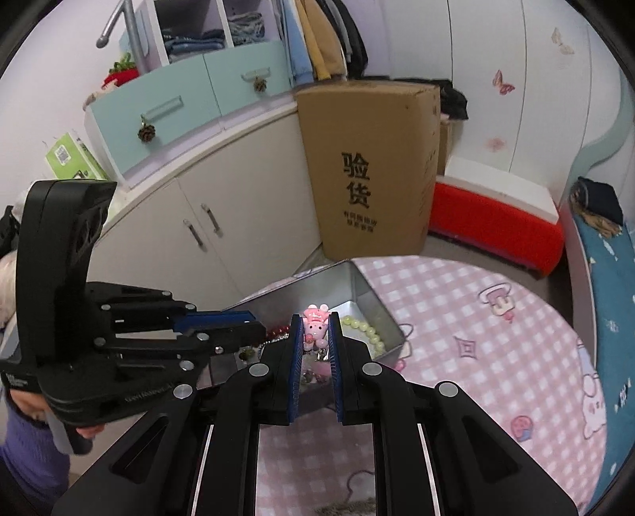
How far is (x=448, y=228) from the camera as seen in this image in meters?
1.107

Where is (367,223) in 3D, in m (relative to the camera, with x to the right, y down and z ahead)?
(0.215, -0.163, 0.954)

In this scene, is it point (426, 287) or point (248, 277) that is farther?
point (248, 277)

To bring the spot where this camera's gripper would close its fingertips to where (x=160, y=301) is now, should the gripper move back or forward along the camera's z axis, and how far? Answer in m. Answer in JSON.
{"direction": "forward", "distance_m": 0.022}

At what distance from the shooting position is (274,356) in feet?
0.282

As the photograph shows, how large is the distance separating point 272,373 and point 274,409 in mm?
14

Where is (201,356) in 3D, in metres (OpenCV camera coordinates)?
(-0.058, 0.048, 0.113)

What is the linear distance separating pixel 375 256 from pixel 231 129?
30.16 inches

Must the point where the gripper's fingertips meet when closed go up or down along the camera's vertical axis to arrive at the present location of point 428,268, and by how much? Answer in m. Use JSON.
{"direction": "up", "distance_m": 0.031}

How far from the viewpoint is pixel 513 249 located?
916 millimetres

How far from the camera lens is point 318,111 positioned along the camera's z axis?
2.316ft

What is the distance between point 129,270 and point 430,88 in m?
1.050

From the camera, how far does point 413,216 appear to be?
81.7cm

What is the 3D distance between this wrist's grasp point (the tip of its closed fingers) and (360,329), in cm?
11.9

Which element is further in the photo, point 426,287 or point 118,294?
point 426,287

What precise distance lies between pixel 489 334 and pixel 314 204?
37.80 inches

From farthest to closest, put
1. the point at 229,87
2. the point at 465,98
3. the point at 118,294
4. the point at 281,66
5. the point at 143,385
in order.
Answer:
the point at 465,98 → the point at 281,66 → the point at 229,87 → the point at 118,294 → the point at 143,385

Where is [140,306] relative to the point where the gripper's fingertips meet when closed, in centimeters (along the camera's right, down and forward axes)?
(-11.4, -0.9, 0.1)

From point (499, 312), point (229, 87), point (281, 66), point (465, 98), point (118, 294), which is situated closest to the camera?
point (118, 294)

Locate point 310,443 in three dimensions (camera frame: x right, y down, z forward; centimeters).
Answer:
(-0.2, 15.4, 17.0)

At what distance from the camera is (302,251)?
1.145m

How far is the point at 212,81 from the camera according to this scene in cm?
55.8

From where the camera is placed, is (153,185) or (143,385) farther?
(153,185)

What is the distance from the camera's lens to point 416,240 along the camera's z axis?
0.956m

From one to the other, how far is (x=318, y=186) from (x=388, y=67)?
32.11 inches

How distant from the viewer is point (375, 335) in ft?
0.732

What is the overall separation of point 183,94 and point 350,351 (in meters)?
0.782
